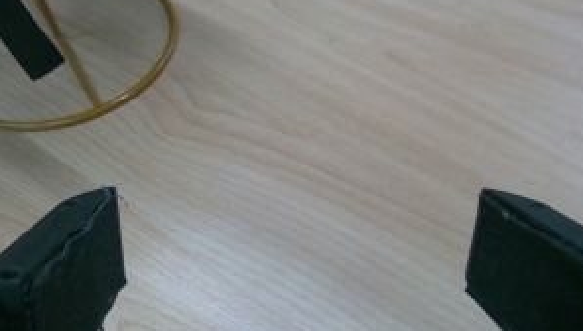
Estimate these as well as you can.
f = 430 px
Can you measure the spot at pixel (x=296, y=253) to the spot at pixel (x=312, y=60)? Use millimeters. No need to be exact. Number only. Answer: 134
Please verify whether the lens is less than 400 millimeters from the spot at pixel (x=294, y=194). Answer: Yes.
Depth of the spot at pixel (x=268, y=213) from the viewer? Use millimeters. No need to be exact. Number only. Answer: 214
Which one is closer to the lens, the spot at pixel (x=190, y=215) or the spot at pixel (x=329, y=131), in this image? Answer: spot at pixel (x=190, y=215)
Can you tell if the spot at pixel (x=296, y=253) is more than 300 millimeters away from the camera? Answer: No.
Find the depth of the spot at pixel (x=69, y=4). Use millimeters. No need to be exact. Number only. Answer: 299
